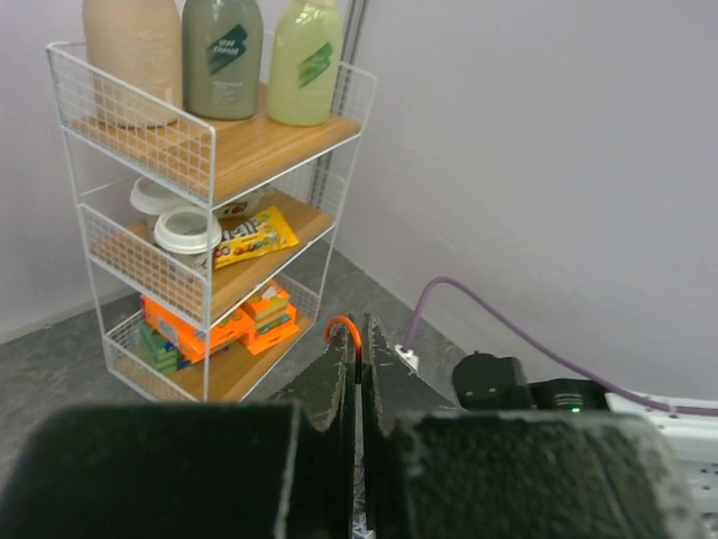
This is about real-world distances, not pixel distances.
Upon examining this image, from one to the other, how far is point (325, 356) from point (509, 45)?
0.753 meters

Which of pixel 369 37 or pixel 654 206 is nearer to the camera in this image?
pixel 654 206

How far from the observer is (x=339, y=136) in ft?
1.890

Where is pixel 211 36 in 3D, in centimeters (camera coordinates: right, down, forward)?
(-16.2, -24.5, 45.7)

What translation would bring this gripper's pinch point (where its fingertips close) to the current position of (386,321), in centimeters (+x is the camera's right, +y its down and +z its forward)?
(4.5, 8.8, 78.1)

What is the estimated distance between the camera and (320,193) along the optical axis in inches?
43.05

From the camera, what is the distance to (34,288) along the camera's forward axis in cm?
69.1

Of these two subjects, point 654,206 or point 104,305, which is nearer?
point 654,206

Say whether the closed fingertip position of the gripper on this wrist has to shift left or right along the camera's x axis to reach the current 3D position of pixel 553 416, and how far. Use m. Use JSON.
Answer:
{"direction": "right", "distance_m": 0.017}

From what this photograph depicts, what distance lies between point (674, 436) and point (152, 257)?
0.580m

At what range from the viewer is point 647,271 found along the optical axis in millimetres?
689

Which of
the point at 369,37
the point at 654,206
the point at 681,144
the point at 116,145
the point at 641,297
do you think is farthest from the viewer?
the point at 369,37

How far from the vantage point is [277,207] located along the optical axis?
2.268 ft

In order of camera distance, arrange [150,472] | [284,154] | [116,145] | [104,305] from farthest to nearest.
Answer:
1. [104,305]
2. [284,154]
3. [116,145]
4. [150,472]

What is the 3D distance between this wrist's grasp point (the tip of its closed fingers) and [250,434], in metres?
0.117

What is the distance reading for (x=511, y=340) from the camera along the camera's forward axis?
894 mm

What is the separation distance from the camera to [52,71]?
41.2cm

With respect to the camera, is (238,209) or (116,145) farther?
(238,209)

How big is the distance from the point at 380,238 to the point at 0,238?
0.687 meters

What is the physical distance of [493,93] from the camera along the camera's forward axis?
2.464ft

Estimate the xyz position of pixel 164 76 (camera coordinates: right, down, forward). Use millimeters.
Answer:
(-204, -196, 441)

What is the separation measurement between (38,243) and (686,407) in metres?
0.868

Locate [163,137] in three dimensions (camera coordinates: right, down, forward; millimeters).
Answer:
(-212, -139, 457)

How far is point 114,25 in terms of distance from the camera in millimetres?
391

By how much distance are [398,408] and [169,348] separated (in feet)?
2.192

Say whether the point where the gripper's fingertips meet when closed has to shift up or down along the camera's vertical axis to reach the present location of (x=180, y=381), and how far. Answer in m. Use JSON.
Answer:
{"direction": "down", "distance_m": 0.155}

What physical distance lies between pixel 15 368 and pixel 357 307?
23.11 inches
